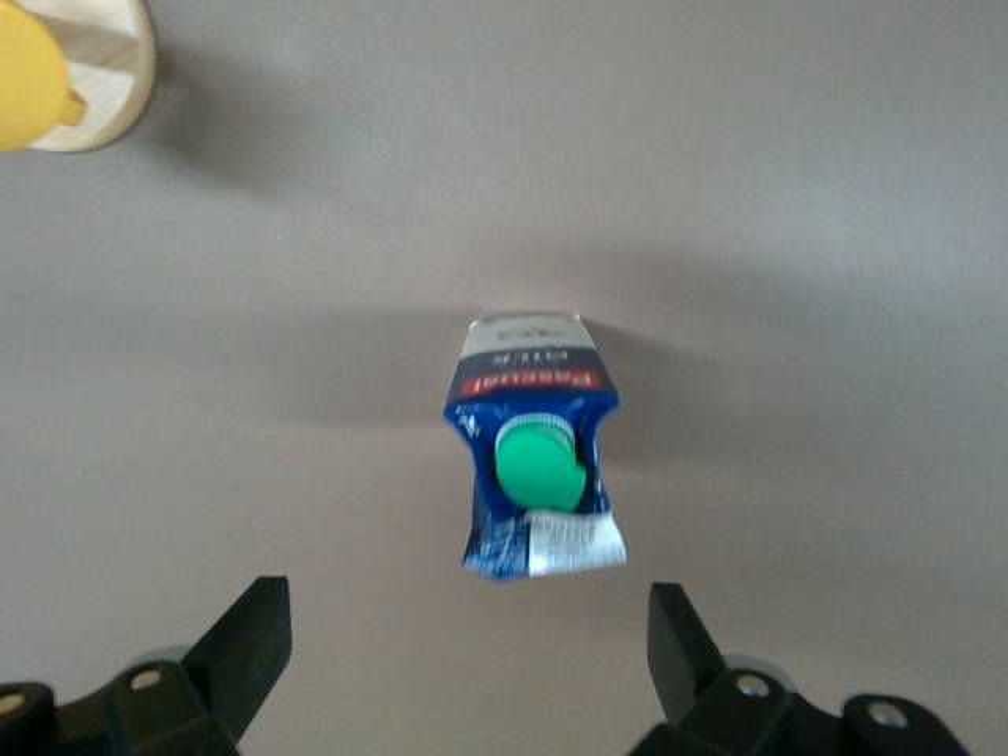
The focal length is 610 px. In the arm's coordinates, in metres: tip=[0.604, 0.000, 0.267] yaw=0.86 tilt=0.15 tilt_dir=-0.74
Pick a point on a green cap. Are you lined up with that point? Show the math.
Green cap: at (541, 476)
Spot straight below the gripper: (483, 499)
Offset right in the image ≈ 0.022 m
Offset up in the image ≈ 0.013 m
Image right, in the arm's axes = (cos(yaw), sin(yaw)) = (cos(0.86), sin(0.86)) = (0.652, 0.758)
Image up, in the arm's axes = (-sin(yaw), cos(yaw)) = (-0.758, 0.652)
Move = offset right · image right + offset up · image up = 0.022 · (0.652, 0.758) + 0.013 · (-0.758, 0.652) = (0.004, 0.025) m
New position = tip + move = (0.604, 0.000) + (0.004, 0.025) = (0.608, 0.025) m
Length of the move = √(0.004² + 0.025²) = 0.025 m
Lined up (within 0.02 m)? 0.025 ≥ 0.02, so no
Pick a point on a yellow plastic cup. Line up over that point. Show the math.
Yellow plastic cup: at (40, 101)
Spot straight below the gripper: (483, 499)
Offset right in the image ≈ -0.182 m
Offset up in the image ≈ 0.158 m
Image right, in the arm's axes = (cos(yaw), sin(yaw)) = (cos(0.86), sin(0.86)) = (0.652, 0.758)
Image up, in the arm's axes = (-sin(yaw), cos(yaw)) = (-0.758, 0.652)
Move = offset right · image right + offset up · image up = -0.182 · (0.652, 0.758) + 0.158 · (-0.758, 0.652) = (-0.238, -0.035) m
New position = tip + move = (0.604, 0.000) + (-0.238, -0.035) = (0.366, -0.035) m
Length of the move = √((-0.238)² + (-0.035)²) = 0.241 m
Lined up already (within 0.02 m)? 0.241 ≥ 0.02, so no
